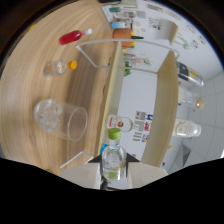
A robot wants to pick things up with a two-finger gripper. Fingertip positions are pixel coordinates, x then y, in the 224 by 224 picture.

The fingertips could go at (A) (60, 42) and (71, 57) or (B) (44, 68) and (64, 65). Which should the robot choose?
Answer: B

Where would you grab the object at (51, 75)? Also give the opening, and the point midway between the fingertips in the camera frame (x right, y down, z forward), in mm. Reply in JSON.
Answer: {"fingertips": [[42, 67], [64, 75]], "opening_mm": 75, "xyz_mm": [-132, -94, 150]}

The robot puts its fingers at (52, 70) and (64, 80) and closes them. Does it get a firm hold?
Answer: No

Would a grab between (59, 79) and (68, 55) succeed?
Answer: Yes

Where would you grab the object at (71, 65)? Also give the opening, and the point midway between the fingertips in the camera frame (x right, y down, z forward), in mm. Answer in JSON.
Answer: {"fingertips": [[63, 58], [64, 74]], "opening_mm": 39, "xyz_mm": [-104, -100, 148]}

